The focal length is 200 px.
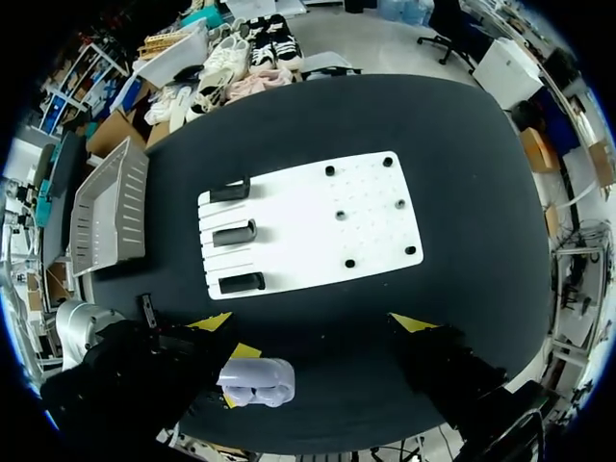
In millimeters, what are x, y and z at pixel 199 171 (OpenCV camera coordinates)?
(-186, -116, 286)

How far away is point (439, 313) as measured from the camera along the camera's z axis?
0.24 m

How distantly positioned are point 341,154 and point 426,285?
216 millimetres

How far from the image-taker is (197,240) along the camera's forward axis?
10.86 inches

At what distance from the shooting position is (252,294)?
0.26 metres

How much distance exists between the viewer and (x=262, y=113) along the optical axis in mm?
283

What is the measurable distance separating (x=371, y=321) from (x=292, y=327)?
10.5 cm

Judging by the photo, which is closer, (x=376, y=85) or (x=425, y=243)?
(x=425, y=243)

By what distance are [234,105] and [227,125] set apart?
0.05 meters

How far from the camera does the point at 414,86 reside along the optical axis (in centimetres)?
26.3

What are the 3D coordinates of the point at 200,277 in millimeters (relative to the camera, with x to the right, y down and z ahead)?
(-169, 54, 271)

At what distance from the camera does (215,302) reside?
0.873 ft

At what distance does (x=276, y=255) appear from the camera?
25.4cm

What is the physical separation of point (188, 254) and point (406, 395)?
16.37 inches

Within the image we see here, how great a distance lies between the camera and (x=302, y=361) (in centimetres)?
25.0

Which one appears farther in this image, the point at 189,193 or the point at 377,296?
the point at 189,193

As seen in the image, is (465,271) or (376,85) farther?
(376,85)

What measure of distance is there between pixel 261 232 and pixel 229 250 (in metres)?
0.05

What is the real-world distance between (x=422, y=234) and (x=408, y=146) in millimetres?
133

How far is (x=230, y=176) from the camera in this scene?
0.912ft

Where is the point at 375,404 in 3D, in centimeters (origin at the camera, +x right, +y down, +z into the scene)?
(10.1, 26.0, 23.4)
